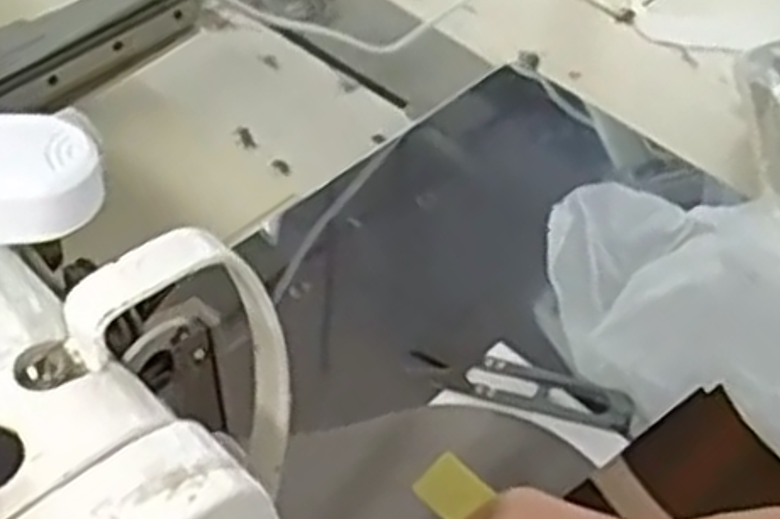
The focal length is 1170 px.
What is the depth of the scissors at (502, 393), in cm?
51.5
